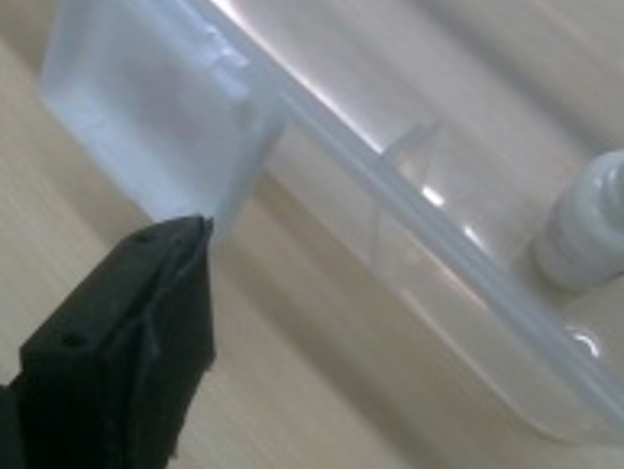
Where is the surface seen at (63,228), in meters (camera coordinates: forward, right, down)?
(0.245, -0.084, -0.002)

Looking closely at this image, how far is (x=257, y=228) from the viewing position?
0.243 m

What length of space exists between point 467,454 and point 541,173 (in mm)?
100

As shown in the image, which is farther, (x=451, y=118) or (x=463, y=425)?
(x=451, y=118)

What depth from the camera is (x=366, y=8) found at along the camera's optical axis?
10.39 inches

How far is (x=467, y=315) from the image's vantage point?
232 mm

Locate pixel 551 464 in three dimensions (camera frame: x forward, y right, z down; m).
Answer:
(0.218, 0.076, 0.072)

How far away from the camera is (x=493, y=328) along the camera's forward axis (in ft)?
0.754

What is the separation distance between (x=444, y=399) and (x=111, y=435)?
16.9 cm

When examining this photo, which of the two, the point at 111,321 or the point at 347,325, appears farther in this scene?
the point at 347,325

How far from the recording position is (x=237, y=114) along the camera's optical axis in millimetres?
154

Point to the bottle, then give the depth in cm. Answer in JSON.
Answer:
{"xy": [612, 215], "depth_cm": 17.6}

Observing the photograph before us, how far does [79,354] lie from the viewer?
68mm

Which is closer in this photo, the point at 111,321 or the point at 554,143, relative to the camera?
the point at 111,321

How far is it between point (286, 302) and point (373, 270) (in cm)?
3.1

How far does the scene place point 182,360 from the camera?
0.088 meters

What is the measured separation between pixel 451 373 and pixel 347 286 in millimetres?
44

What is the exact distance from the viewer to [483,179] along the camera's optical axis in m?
0.244
